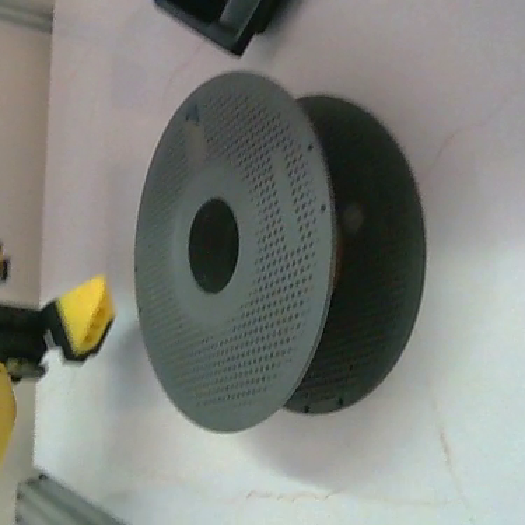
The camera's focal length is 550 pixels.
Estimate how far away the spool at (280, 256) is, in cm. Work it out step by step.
Physical span ≈ 15.3 cm
Opposite edges: (280, 88), (280, 408)
Span in the image = 408 − 88 = 320 px
Distance from the camera = focal length × physical span ÷ span in the image = 550 × 15.3 ÷ 320 = 26.3 cm
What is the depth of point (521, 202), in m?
0.240
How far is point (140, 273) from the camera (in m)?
0.380
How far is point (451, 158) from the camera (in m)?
0.270
